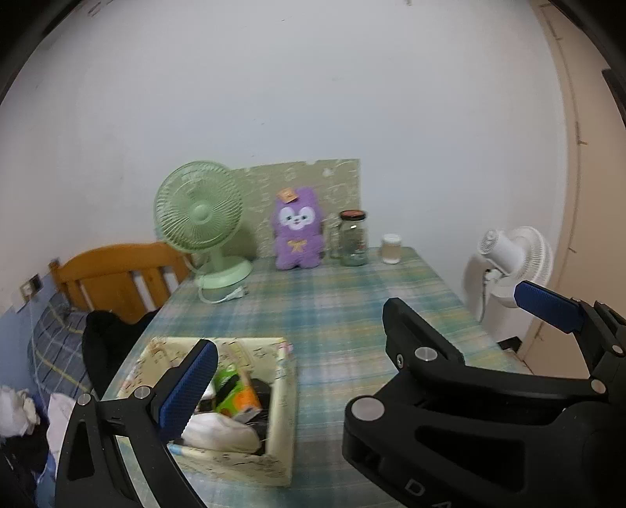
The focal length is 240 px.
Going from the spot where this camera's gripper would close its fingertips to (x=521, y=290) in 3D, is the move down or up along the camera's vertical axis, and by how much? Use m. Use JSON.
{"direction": "up", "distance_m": 0.024}

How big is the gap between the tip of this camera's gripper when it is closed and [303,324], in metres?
0.320

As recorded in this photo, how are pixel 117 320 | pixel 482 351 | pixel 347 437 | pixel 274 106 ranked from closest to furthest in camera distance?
pixel 347 437 → pixel 482 351 → pixel 274 106 → pixel 117 320

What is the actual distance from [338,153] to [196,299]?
1.792ft

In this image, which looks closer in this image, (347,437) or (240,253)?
(347,437)

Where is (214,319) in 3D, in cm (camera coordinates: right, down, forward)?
(-21.4, 9.7, 47.5)

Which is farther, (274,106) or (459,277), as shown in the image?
(459,277)

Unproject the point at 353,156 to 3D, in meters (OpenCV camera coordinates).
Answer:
(0.109, -0.333, 0.623)

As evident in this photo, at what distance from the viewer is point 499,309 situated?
0.925 metres

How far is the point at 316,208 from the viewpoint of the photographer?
0.639 m

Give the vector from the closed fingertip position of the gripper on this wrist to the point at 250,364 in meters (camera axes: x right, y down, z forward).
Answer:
(-0.081, 0.080, 0.151)

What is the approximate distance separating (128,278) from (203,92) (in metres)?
0.712

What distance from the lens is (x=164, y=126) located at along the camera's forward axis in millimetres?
528

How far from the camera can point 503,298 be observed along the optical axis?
60.5 centimetres

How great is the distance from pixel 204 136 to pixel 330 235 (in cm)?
48.9

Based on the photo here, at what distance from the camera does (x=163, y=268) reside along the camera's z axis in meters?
0.736

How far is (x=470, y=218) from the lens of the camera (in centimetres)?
71.3

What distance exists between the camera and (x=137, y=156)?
0.557 metres

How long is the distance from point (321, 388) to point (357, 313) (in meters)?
0.184

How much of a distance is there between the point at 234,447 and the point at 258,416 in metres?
0.077

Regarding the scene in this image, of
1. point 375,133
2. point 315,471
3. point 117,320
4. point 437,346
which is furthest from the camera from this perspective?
point 117,320

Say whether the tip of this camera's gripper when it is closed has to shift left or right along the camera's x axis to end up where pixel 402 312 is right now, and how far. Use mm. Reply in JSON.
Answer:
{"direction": "right", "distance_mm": 36}

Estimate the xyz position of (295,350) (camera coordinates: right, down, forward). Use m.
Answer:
(-0.033, 0.127, 0.385)

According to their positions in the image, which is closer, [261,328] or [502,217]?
[261,328]

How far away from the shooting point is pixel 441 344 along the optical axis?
71 mm

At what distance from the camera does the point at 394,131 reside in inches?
23.07

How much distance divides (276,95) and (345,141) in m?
0.238
